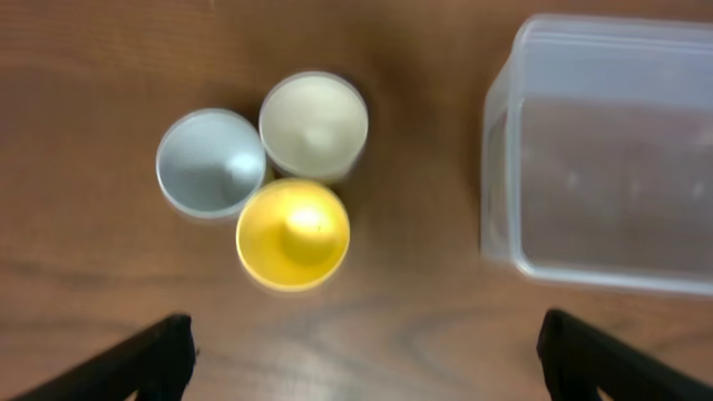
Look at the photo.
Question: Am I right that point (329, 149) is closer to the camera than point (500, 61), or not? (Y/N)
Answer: Y

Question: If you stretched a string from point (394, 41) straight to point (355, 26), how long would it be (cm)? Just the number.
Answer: 4.1

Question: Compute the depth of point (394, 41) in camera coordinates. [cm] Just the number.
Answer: 34.9

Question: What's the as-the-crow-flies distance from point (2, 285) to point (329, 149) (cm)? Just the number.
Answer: 32.1

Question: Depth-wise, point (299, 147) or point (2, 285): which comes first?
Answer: point (299, 147)

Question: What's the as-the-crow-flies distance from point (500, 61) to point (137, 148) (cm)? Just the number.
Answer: 35.5

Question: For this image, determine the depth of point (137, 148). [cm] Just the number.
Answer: 33.6

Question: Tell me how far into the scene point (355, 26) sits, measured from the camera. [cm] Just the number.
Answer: 35.1

